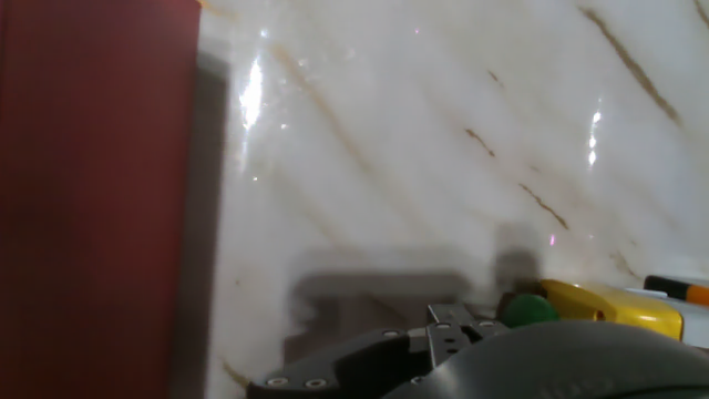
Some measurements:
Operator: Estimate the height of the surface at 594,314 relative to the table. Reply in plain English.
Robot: It's 5.8 centimetres up.
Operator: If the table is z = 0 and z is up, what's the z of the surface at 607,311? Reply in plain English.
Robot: Its height is 6.5 centimetres.
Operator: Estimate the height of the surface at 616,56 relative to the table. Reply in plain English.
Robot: It's 0.0 centimetres up.
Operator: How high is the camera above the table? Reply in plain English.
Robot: It's 26.5 centimetres up.
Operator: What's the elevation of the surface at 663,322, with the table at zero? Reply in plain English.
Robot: It's 7.3 centimetres up.
